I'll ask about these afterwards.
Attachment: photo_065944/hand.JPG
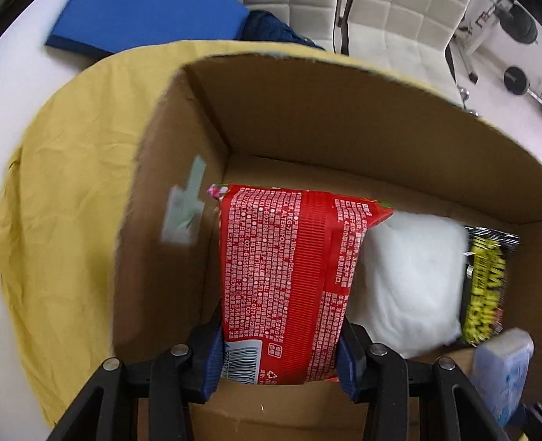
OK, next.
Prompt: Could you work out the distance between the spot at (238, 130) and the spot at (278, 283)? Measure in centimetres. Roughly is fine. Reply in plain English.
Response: My estimate is 11 centimetres.

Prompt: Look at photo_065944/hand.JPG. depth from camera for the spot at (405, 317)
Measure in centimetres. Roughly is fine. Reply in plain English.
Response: Maybe 13 centimetres.

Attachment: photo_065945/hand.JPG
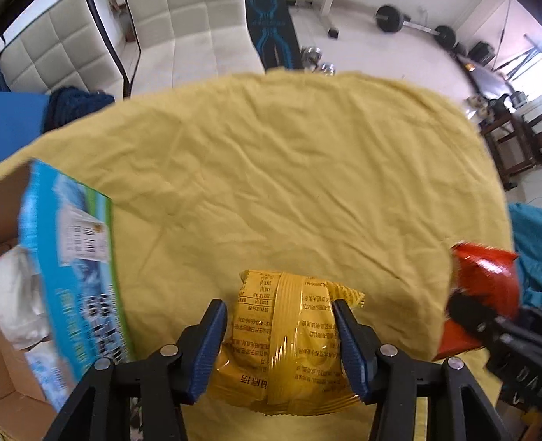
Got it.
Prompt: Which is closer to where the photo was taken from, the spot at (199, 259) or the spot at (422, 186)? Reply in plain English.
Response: The spot at (199, 259) is closest.

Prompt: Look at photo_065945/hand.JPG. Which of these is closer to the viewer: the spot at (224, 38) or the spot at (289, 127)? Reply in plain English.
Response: I'd say the spot at (289, 127).

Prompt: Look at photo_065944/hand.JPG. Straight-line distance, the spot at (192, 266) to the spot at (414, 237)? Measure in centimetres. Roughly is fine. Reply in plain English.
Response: Approximately 15 centimetres.

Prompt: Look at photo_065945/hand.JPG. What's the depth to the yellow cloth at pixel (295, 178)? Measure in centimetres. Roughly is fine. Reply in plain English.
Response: Estimated at 22 centimetres.

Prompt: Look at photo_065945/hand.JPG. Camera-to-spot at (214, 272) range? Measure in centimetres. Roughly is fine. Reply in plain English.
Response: About 20 centimetres.

